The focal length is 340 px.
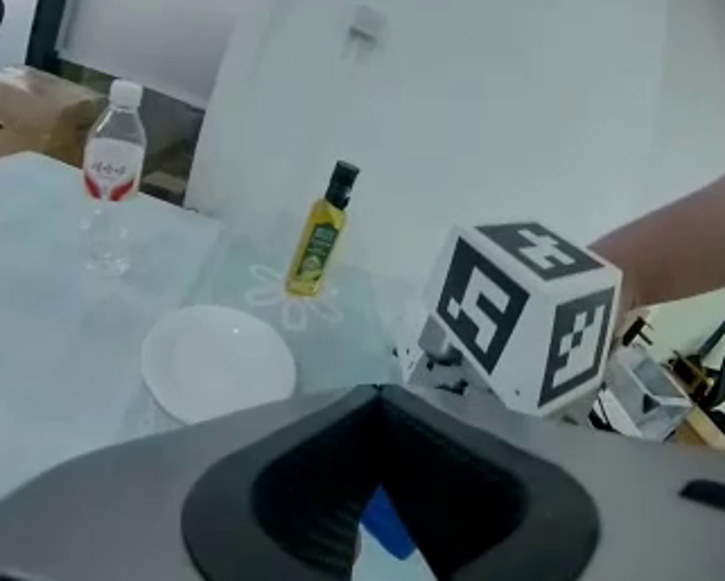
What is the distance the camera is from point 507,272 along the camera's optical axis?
14.3cm

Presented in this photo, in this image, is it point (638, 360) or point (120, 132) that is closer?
point (120, 132)

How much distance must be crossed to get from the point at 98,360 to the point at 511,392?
0.350 metres

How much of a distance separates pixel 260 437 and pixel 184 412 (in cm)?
24.7

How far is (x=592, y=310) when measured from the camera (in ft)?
0.466

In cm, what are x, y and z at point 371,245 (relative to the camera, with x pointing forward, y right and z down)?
(124.6, 3.3, -16.6)

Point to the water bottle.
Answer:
(114, 175)

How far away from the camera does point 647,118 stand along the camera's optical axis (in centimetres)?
101.2

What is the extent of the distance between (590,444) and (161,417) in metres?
0.321

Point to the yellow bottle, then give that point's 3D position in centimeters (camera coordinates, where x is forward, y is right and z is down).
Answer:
[317,243], at (46.8, -6.3, -6.5)

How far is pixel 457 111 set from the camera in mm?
988

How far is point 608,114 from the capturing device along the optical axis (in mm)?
1001

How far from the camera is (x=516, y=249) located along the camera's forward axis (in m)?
0.147

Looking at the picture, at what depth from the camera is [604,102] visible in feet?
3.198

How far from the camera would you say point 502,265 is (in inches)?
5.74

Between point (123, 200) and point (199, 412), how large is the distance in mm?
235

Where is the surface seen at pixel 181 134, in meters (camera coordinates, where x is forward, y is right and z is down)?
(1.335, -0.835, -0.680)

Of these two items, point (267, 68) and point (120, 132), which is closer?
point (120, 132)

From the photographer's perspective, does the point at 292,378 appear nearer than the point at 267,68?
Yes
